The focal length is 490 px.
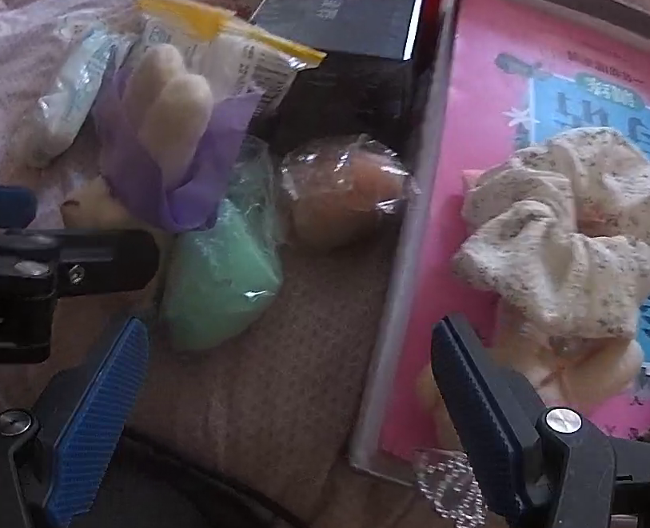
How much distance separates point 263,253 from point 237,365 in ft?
0.164

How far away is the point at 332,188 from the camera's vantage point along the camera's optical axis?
17.2cm

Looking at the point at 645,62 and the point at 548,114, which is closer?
the point at 548,114

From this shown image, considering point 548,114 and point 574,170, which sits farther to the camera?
point 548,114

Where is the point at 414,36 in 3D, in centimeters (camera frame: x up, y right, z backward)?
(9.4, 3.9, -19.0)

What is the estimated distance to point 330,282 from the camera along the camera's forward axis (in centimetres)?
20.4

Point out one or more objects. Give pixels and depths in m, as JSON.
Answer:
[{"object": "dark-rimmed pink tray", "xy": [583, 91], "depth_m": 0.255}, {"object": "dark box", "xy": [350, 37], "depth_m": 0.189}, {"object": "cream scrunchie", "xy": [568, 235], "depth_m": 0.148}, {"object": "small cream plush", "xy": [592, 364], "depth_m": 0.150}, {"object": "green soft block", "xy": [225, 284], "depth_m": 0.164}, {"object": "silver tiara", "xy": [451, 492], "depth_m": 0.130}]

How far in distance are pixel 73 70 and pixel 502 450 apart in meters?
0.232

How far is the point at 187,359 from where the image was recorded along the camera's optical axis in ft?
0.638

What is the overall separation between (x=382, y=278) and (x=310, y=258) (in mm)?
31

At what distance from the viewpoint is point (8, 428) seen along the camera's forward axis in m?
0.070

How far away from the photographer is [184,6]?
0.169 m

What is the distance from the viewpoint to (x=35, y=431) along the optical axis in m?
0.071

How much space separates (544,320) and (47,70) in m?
0.300

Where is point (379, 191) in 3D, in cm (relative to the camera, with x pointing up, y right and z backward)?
(2.6, 2.0, -17.7)

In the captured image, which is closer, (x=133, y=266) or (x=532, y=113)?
(x=133, y=266)

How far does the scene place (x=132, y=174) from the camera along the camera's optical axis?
13.8cm

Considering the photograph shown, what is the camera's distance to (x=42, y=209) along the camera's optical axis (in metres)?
0.216
